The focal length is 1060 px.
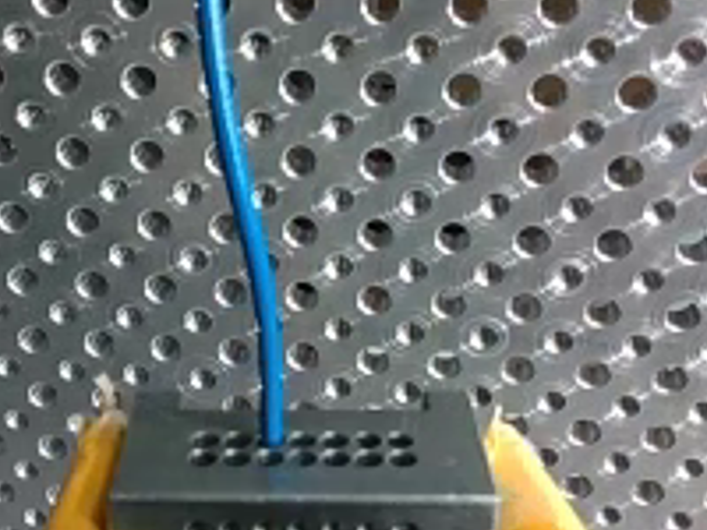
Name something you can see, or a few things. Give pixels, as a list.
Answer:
- blue cable [238,189]
- connector [305,485]

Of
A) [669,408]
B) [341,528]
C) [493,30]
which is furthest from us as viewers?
[669,408]

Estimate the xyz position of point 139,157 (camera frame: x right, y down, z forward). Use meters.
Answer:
(-0.056, -0.028, 0.278)

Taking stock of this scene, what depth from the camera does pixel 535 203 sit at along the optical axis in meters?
0.273

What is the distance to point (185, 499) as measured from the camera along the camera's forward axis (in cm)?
10.7

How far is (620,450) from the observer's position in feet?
1.011

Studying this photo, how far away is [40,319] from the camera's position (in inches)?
11.96

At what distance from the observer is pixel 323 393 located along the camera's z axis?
307 millimetres

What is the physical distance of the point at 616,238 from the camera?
0.920 ft

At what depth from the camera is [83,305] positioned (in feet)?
0.985

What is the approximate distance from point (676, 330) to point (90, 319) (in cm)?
16.2

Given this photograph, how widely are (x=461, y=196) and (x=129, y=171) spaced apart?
87 mm

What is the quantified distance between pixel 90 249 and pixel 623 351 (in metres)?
0.148

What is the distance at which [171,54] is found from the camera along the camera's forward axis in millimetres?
263

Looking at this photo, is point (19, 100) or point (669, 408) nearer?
point (19, 100)

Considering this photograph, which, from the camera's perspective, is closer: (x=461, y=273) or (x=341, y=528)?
(x=341, y=528)

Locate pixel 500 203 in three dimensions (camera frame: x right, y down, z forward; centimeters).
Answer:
(3.8, -1.6, 27.8)
